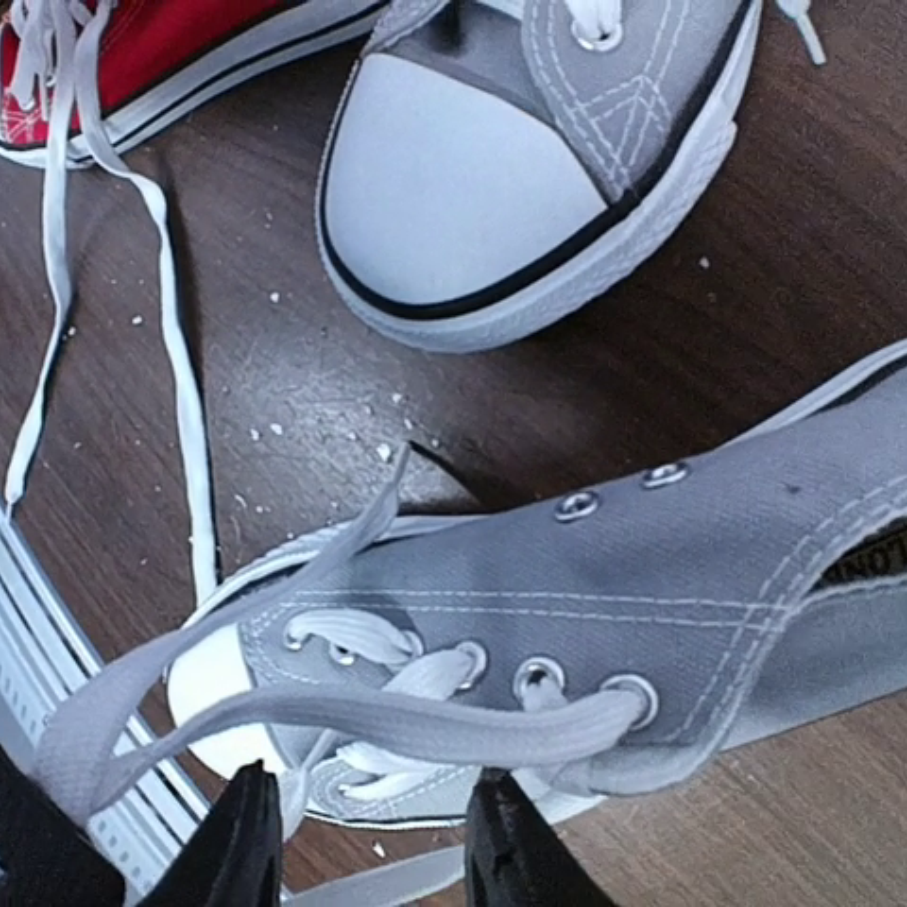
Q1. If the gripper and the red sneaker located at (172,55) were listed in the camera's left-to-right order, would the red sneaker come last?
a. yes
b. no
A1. b.

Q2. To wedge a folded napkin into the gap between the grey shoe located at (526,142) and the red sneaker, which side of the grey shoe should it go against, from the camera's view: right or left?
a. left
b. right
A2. a.

